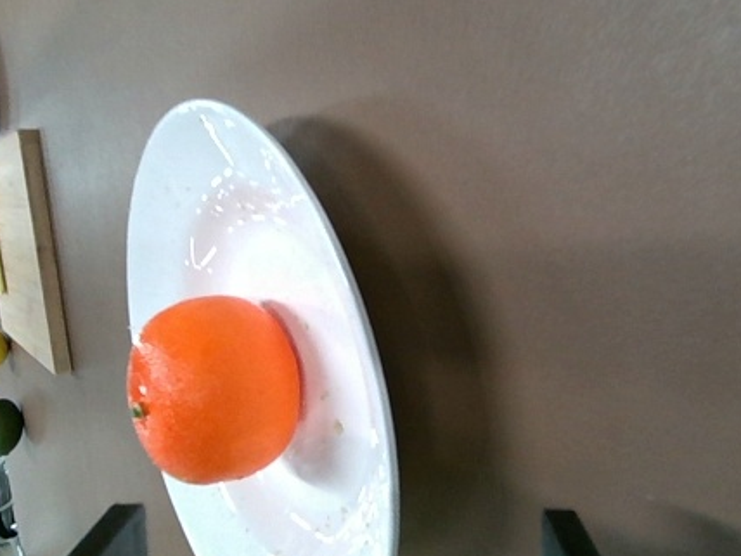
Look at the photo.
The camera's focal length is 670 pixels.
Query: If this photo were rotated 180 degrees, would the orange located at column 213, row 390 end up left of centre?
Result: no
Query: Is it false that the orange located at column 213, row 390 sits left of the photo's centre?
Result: no
